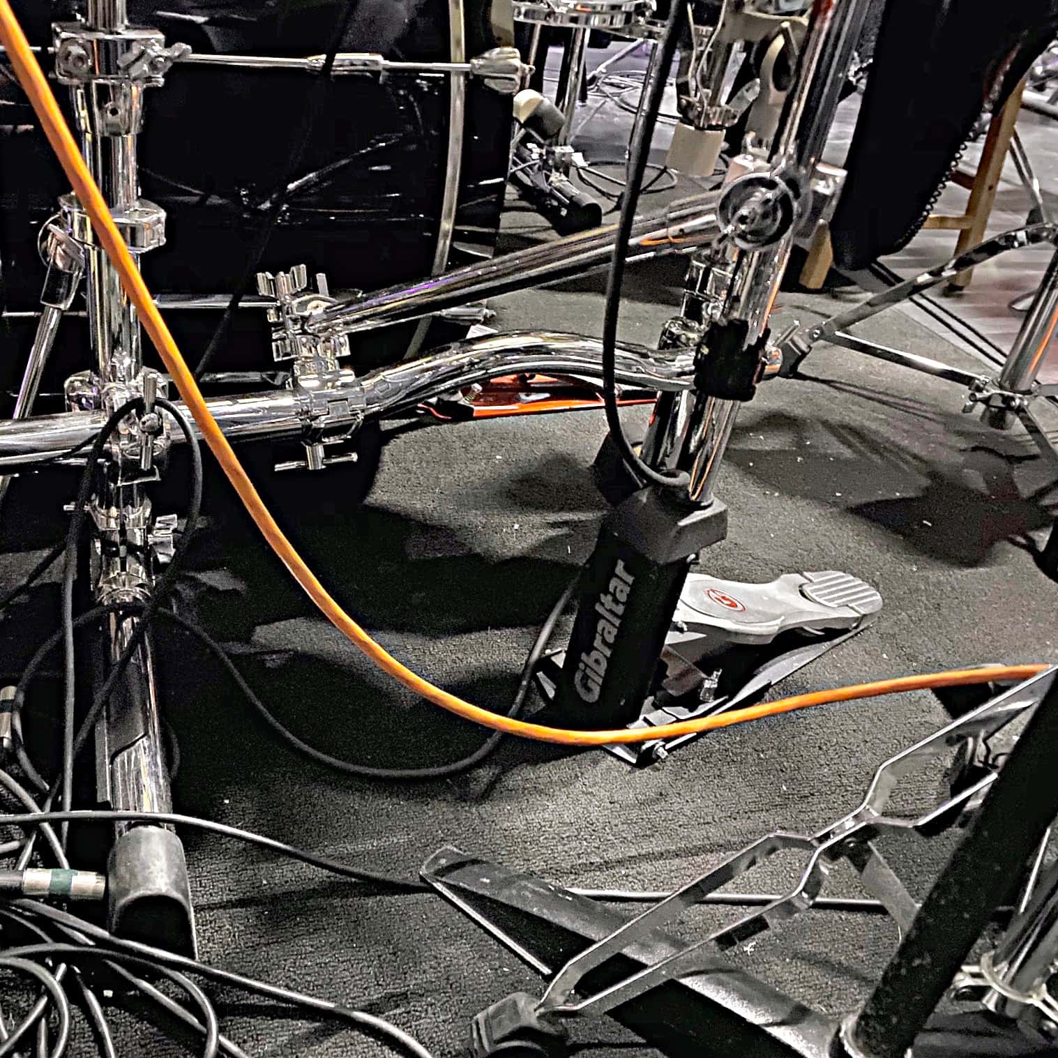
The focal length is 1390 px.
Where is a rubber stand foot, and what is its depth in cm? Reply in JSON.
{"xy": [150, 891], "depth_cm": 100.8}
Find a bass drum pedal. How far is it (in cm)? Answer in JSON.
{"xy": [736, 646], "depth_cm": 136.6}
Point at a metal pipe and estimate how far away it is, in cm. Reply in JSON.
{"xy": [296, 401], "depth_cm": 124.9}
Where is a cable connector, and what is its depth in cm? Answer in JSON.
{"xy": [47, 884], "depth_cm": 104.5}
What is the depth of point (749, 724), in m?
1.342
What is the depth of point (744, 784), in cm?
127.2
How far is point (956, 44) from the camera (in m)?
0.977
